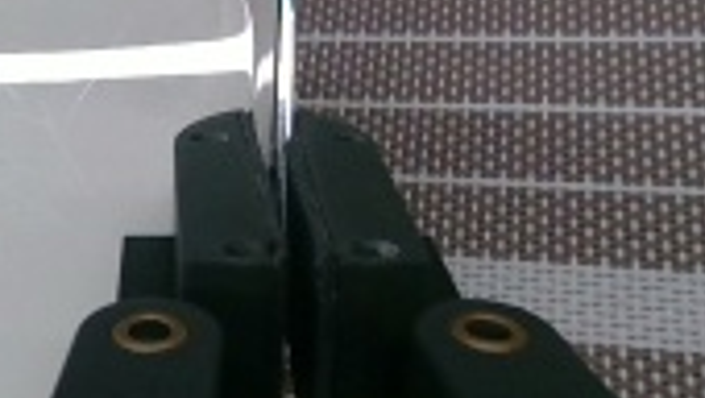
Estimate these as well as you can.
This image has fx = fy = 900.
### Using depth, how far is the spot at pixel [379, 196] from the spot at pixel [619, 114], in millimetres?
71 mm

### The spot at pixel [246, 192] is less than 40 mm from camera, true?
no

### Give the depth of the spot at pixel [619, 114] relative to the camera. Give it in millimetres.
146 mm

### Estimate, in the real 3D scene, the distance from the spot at pixel [246, 192] to the spot at pixel [114, 18]. Give it in millimetres.
78 mm

### Determine the distance from the spot at pixel [105, 383] to the spot at pixel [18, 84]. Give it in millimetres.
102 mm

